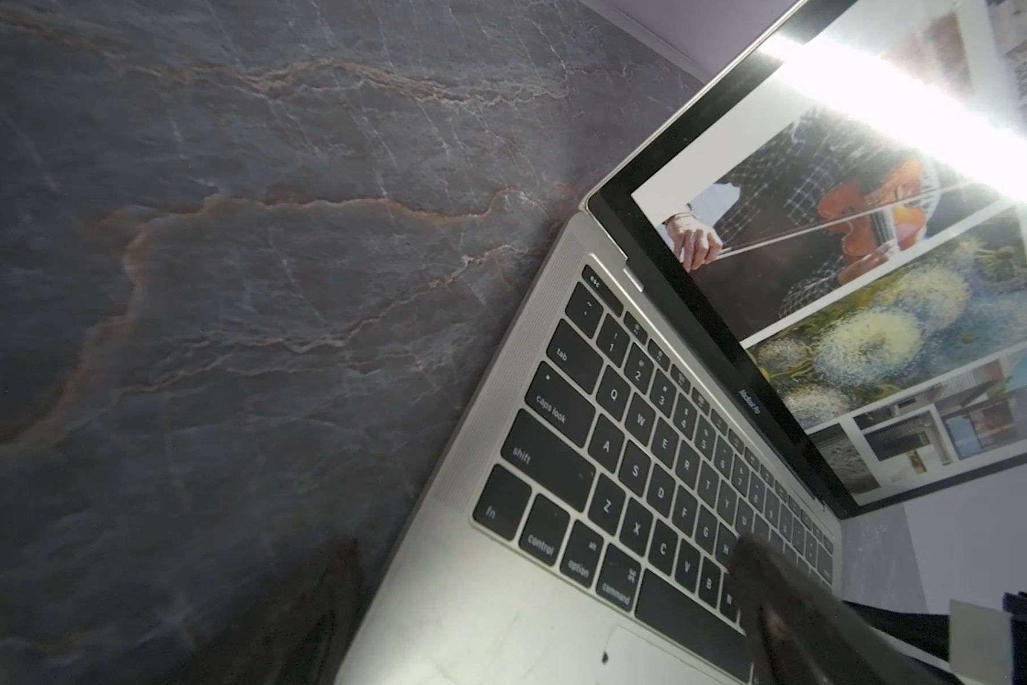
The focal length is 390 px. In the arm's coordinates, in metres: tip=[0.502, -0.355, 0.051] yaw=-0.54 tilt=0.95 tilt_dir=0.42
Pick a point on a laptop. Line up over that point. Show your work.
Laptop: pixel (487, 614)
Going straight down, the gripper lands at: (483, 541)
Offset right in the picture ~ 0.001 m
Offset up in the picture ~ -0.018 m
Picture right, in the arm's axes = (cos(yaw), sin(yaw)) = (cos(-0.54), sin(-0.54)) = (0.858, -0.514)
Picture up, in the arm's axes = (-sin(yaw), cos(yaw)) = (0.514, 0.858)
Move = offset right * picture right + offset up * picture up = 0.001 * (0.858, -0.514) + (-0.018) * (0.514, 0.858) = (-0.008, -0.016) m
Goal = tip + move = (0.502, -0.355) + (-0.008, -0.016) = (0.494, -0.371) m
Distance to move = sqrt((-0.008)**2 + (-0.016)**2) = 0.018 m
Lined up before moving (within 0.02 m)? 0.018 < 0.02, so yes
